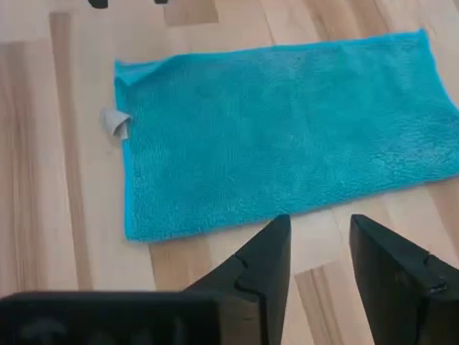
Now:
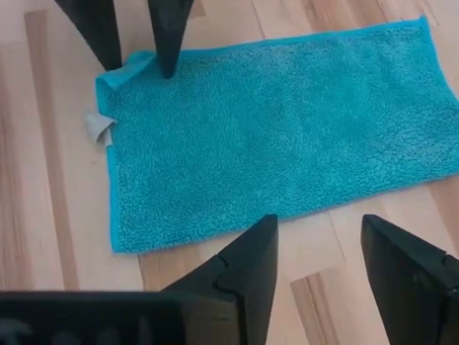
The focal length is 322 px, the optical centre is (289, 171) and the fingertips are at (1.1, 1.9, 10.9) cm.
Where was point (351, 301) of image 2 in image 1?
[353, 295]
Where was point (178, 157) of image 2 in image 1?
[190, 152]
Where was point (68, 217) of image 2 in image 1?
[83, 205]
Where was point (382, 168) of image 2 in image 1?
[385, 168]
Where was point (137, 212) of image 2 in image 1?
[151, 202]
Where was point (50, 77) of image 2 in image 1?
[71, 74]
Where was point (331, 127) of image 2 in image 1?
[336, 128]
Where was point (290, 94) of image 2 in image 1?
[297, 96]
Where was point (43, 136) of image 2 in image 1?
[62, 128]
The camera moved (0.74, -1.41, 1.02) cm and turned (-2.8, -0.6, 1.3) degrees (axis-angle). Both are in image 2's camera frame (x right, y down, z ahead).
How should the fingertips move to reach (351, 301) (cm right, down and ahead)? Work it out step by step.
In image 1: (353, 295)
Lens distortion: small
Without the rotation = (353, 295) rotated by (2.8, 0.6, -1.3) degrees = (358, 276)
Disparity in y = 276 - 301 = -25 px
Pixels from centre = 276 - 171 = 105 px
Depth = (focal length * move down - pixels from centre * move ahead) / disparity = (322 * (-1.41) - 105 * 1.02) / (-25) = (-454.02 - 107.1) / (-25) = -561.12 / (-25) = 22.4 cm
Right of the camera = (x - centre x) * depth / focal length = (351 - 289) * 22.4 / 322 = 4.3 cm
Down from the camera = (y - centre y) * depth / focal length = (301 - 171) * 22.4 / 322 = 9.0 cm
From the fingertips = (right, down, depth) - fingertips = (4.3, 9.0, 22.4) - (1.1, 1.9, 10.9) = (3.2, 7.1, 11.5) cm
Between the fingers? no
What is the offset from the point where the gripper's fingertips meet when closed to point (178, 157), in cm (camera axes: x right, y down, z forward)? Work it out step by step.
In image 1: (190, 152)
Lens distortion: small
Without the rotation = (190, 152) rotated by (2.8, 0.6, -1.3) degrees = (193, 138)
Disparity in y = 138 - 157 = -19 px
Pixels from centre = 138 - 171 = -33 px
Depth = (focal length * move down - pixels from centre * move ahead) / disparity = (322 * (-1.41) - (-33) * 1.02) / (-19) = (-454.02 - (-33.66)) / (-19) = -420.36 / (-19) = 22.1 cm
Right of the camera = (x - centre x) * depth / focal length = (178 - 289) * 22.1 / 322 = -7.6 cm
Down from the camera = (y - centre y) * depth / focal length = (157 - 171) * 22.1 / 322 = -1.0 cm
From the fingertips = (right, down, depth) - fingertips = (-7.6, -1.0, 22.1) - (1.1, 1.9, 10.9) = (-8.7, -2.9, 11.2) cm
Between the fingers? no
